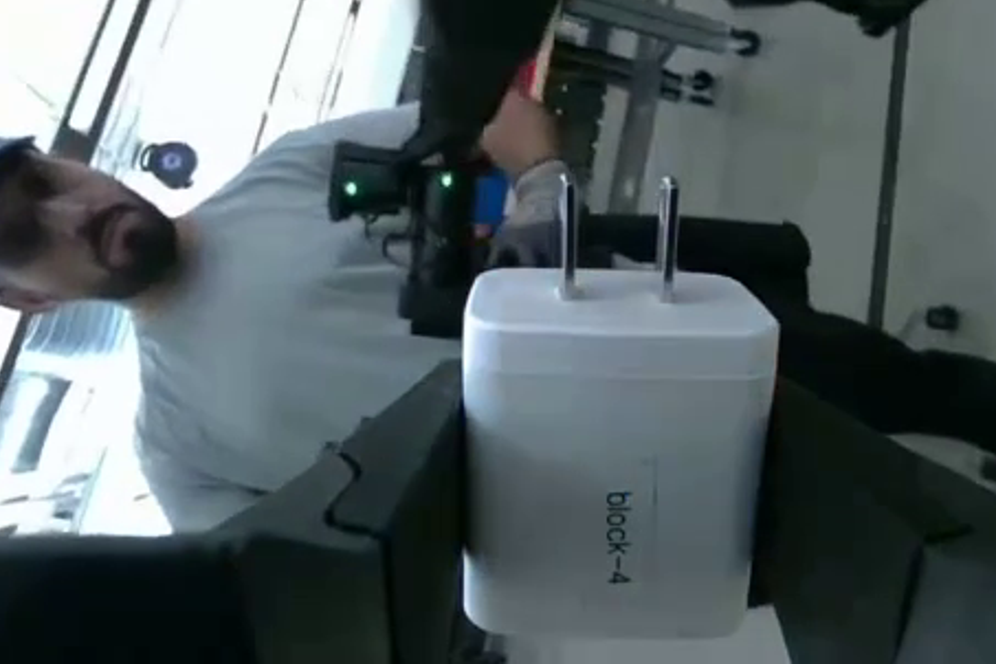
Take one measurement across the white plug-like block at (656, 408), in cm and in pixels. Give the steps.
Actual span ≈ 3.7 cm
Opposite edges: (467, 408), (768, 408)
Span in pixels = 768 - 467 = 301 px
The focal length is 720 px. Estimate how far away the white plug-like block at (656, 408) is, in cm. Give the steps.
Distance = focal length * actual span / span in pixels = 720 * 3.7 / 301 = 8.9 cm
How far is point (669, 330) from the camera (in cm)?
8.6
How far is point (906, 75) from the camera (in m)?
2.102
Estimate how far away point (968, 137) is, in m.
1.772
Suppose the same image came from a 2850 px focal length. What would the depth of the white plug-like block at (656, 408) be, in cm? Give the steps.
Distance = focal length * actual span / span in pixels = 2850 * 3.7 / 301 = 35.0 cm
